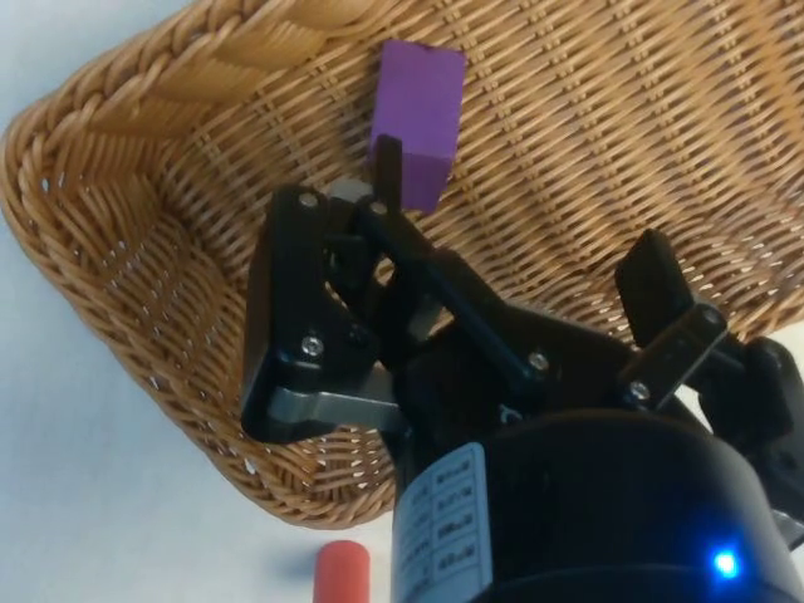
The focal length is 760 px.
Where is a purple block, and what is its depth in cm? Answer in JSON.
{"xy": [420, 91], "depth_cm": 25.9}
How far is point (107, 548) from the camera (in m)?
0.398
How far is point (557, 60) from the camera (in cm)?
28.0
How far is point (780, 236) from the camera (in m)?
0.286
